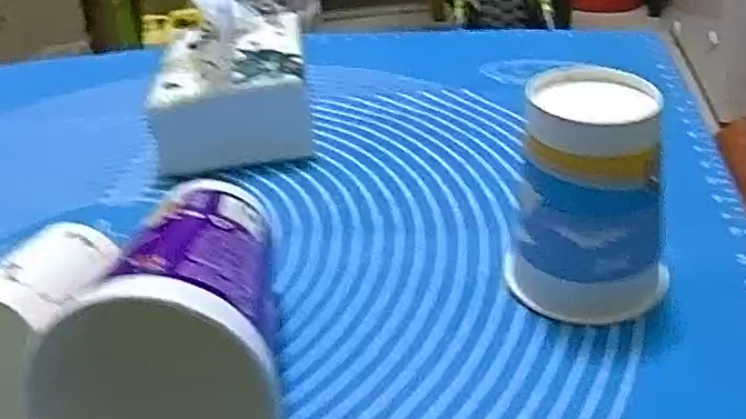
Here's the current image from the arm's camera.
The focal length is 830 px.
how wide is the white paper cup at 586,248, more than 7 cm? no
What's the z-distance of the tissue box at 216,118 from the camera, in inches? 17 in
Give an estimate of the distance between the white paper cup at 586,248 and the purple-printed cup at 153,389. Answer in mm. 168 mm
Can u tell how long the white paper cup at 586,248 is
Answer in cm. 10 cm
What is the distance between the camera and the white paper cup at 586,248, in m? 0.31 m
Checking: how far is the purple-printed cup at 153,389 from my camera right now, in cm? 24 cm
